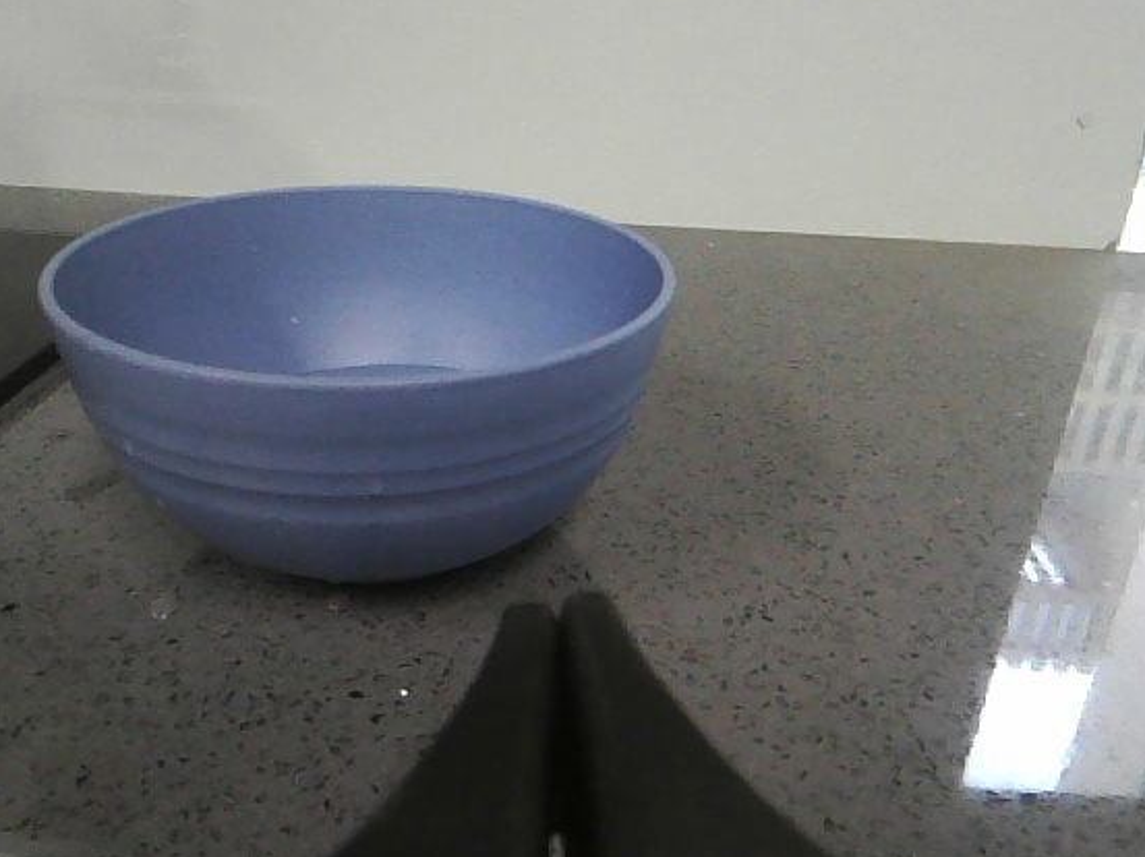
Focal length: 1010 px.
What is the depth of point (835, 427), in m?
0.347
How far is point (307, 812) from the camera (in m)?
0.190
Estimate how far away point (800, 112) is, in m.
0.544
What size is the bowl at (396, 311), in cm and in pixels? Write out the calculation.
Physical span ~ 12.2 cm
Edge pixels: (73, 383), (644, 383)
Apparent span = 644 - 73 = 571 px
